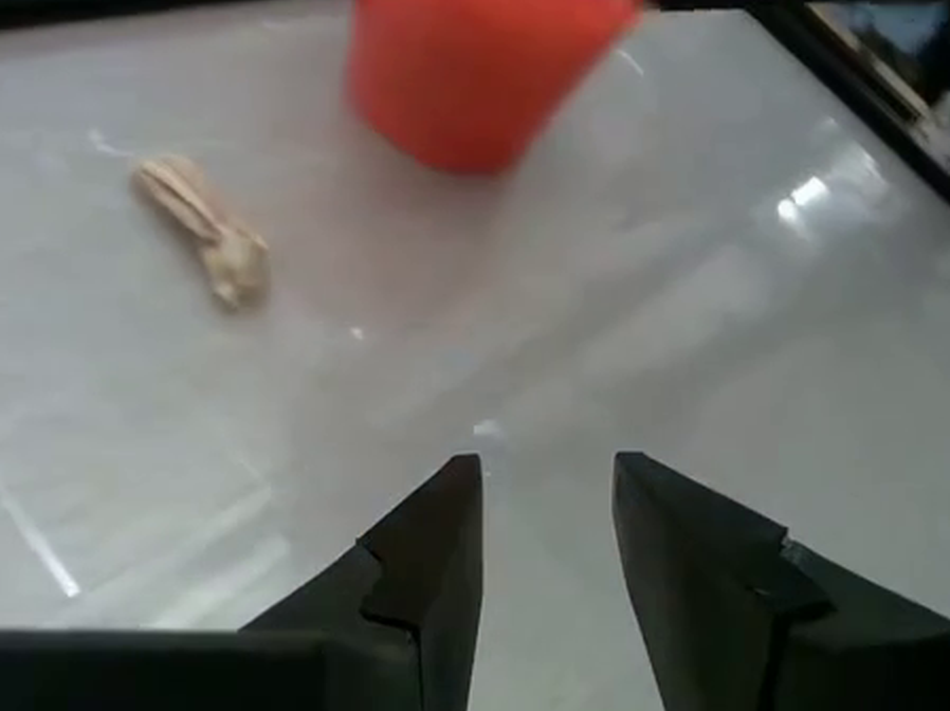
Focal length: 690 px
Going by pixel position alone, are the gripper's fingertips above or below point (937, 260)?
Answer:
In the image, the gripper's fingertips are below point (937, 260).
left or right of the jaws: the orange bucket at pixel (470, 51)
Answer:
I'd say left.
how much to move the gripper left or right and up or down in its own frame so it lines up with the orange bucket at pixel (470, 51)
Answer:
Move the gripper 0.02 meters left and 0.09 meters up.
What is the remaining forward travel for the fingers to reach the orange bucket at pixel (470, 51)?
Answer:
The orange bucket at pixel (470, 51): 0.25 meters.
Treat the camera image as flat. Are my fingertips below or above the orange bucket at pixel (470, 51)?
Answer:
In the camera image, the fingertips are below the orange bucket at pixel (470, 51).
